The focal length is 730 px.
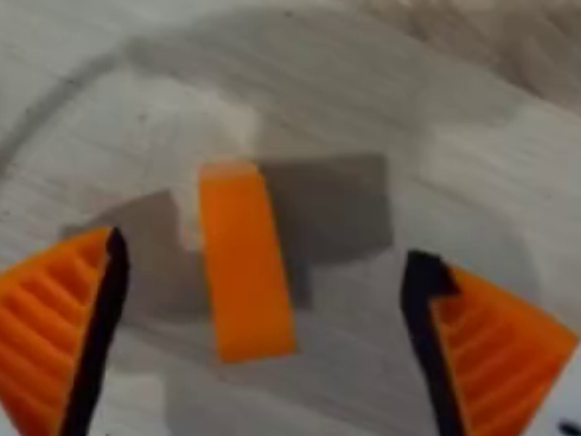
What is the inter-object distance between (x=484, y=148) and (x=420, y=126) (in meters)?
0.024

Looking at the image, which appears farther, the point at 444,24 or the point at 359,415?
the point at 359,415

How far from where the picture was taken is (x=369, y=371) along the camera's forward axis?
10.65 inches

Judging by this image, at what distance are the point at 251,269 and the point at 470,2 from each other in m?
0.131

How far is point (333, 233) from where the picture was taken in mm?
260

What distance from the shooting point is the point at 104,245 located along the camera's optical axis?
18.3 cm

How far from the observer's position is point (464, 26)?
25.2cm

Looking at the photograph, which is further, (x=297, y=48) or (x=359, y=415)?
(x=359, y=415)

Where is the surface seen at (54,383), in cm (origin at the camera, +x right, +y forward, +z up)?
(-5.1, 15.6, -3.6)

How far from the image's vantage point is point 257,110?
249 mm

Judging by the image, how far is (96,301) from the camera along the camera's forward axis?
17.4cm

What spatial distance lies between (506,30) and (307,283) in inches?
4.38

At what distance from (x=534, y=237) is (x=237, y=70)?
0.123 metres

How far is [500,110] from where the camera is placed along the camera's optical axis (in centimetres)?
25.8

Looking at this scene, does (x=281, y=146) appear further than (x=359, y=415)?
No

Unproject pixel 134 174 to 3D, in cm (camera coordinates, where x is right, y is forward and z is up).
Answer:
(-5.4, 24.8, 1.5)

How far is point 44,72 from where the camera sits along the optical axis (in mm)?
239

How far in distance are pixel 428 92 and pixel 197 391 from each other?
0.442ft

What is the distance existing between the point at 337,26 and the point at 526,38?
0.216 ft

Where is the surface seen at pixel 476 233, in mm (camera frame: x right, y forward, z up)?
(67, 266, -6)

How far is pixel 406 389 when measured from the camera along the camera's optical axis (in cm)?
27.3
